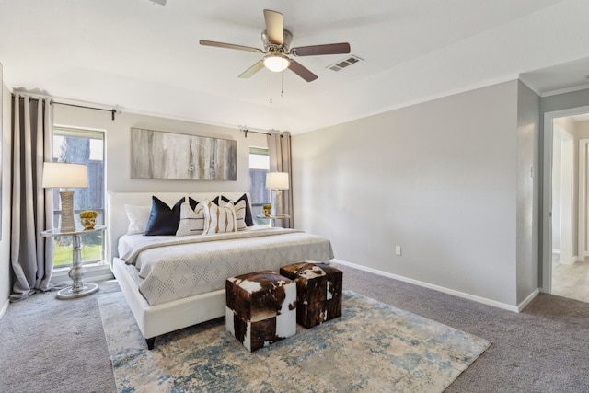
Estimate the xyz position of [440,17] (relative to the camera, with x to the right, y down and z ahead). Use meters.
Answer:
(1.25, -1.53, 2.41)

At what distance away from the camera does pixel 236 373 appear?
6.13 ft

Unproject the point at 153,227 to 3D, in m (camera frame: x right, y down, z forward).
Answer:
(-1.71, 0.38, 3.40)

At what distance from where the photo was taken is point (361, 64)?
10.8ft

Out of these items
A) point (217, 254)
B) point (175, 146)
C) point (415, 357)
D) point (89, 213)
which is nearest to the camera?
point (415, 357)

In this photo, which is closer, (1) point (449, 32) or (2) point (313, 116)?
(1) point (449, 32)

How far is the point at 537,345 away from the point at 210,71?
4.17 meters

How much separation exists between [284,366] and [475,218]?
2.53 metres

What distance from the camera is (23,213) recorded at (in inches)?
127

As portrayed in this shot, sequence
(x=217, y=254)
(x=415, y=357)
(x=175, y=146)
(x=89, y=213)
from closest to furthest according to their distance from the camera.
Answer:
(x=415, y=357), (x=217, y=254), (x=89, y=213), (x=175, y=146)

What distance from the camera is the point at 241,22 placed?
2.48m

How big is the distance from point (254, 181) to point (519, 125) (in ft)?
12.9

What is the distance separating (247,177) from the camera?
513 cm

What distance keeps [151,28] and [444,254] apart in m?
3.86

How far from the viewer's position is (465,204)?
316 cm

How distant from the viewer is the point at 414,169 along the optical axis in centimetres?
362

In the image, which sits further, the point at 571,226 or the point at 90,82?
the point at 571,226

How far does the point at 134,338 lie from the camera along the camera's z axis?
2.30m

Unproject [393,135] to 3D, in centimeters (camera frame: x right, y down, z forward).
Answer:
(135, -83, 384)

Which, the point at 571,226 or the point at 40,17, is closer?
the point at 40,17

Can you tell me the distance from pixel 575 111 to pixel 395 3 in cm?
247

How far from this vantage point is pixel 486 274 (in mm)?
3014

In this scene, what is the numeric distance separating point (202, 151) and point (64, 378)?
3.35 metres
